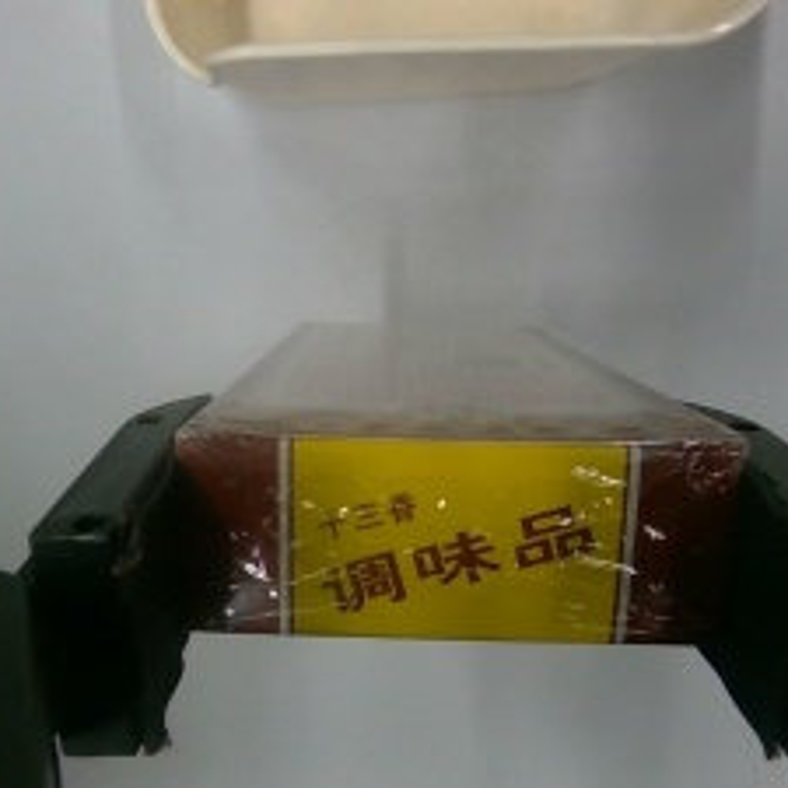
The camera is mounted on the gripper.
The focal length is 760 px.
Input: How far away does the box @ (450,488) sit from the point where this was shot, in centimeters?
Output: Looks like 7.8 centimeters.
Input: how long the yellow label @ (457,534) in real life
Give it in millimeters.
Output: My estimate is 34 millimeters.
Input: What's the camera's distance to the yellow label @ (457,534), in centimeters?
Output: Its depth is about 7.9 centimeters.
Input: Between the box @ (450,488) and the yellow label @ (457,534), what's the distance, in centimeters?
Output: It's about 0.5 centimeters.
